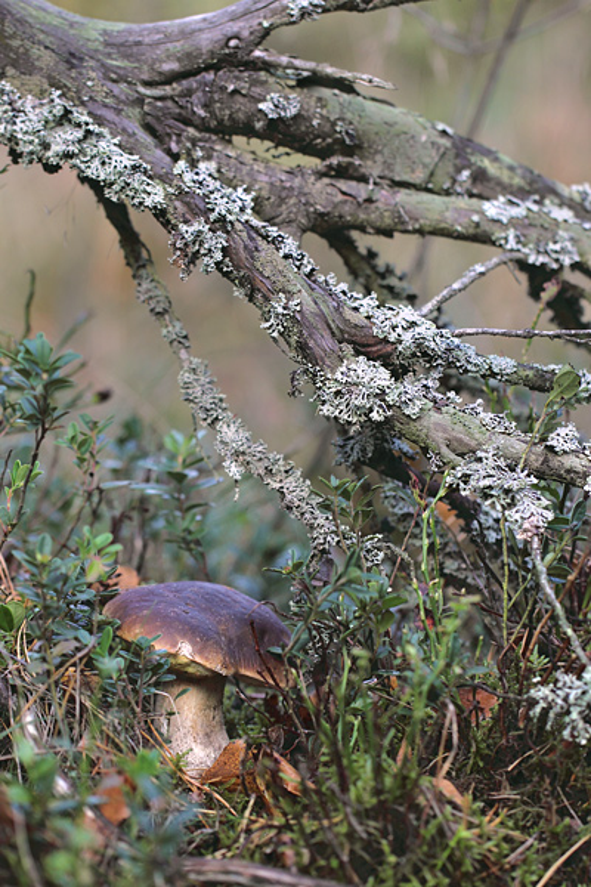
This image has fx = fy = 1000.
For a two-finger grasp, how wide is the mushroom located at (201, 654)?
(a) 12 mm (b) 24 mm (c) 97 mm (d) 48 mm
c
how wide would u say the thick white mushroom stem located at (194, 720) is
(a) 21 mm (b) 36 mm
b
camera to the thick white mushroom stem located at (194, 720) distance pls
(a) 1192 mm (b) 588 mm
b
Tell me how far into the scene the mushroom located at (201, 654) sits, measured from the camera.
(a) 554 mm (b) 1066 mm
a
